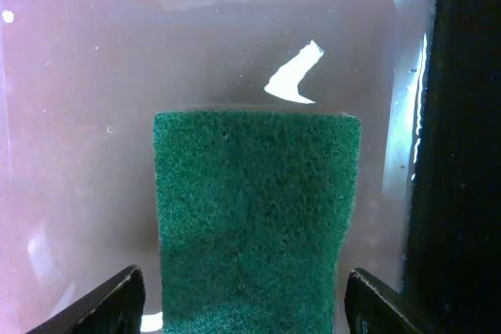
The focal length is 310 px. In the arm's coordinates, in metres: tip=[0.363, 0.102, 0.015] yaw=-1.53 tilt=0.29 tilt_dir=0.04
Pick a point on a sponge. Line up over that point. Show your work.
Sponge: pixel (256, 167)
Going straight down, the gripper lands at: (242, 283)
Offset right in the image ≈ 0.004 m
Offset up in the image ≈ 0.037 m
Image right, in the arm's axes = (cos(yaw), sin(yaw)) = (cos(-1.53), sin(-1.53)) = (0.041, -0.999)
Image up, in the arm's axes = (-sin(yaw), cos(yaw)) = (0.999, 0.041)
Move = offset right × image right + offset up × image up = 0.004 × (0.041, -0.999) + 0.037 × (0.999, 0.041) = (0.037, -0.002) m
Target = tip + move = (0.363, 0.102) + (0.037, -0.002) = (0.400, 0.100) m
Length of the move = √(0.037² + (-0.002)²) = 0.037 m
Lined up already (within 0.02 m)? 0.037 ≥ 0.02, so no
